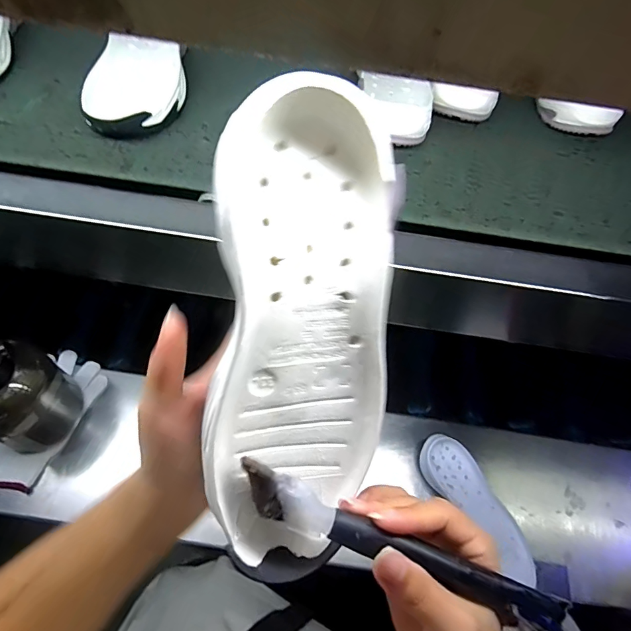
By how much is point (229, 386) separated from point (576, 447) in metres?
0.659

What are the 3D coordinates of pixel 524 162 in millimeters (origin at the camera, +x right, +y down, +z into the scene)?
(209, -153, 420)

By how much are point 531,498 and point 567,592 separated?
118mm

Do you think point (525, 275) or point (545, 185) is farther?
point (545, 185)

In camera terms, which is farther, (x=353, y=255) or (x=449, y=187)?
(x=449, y=187)

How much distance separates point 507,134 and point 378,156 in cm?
32.5

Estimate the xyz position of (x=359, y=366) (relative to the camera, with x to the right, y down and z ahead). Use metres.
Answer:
(0.023, 0.027, 0.222)

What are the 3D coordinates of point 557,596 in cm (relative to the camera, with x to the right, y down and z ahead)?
(32.4, 37.5, 56.2)

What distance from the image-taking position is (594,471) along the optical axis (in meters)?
0.643

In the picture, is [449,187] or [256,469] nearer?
[256,469]

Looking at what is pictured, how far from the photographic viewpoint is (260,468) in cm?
20.2

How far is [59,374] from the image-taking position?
0.580 m

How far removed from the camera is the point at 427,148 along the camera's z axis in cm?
42.0

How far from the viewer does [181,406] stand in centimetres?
21.6

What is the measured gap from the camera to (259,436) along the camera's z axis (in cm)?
21.8

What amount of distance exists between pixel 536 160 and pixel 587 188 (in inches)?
2.18

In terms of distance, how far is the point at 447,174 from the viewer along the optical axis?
0.406 meters

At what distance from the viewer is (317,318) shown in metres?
0.211

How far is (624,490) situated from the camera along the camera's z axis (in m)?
0.641

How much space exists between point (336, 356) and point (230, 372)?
57mm

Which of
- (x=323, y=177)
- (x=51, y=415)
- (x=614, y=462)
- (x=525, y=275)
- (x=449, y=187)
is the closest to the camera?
(x=323, y=177)

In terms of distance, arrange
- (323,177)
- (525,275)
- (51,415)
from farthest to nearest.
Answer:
(51,415) > (525,275) > (323,177)

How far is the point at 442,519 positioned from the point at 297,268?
0.145 m
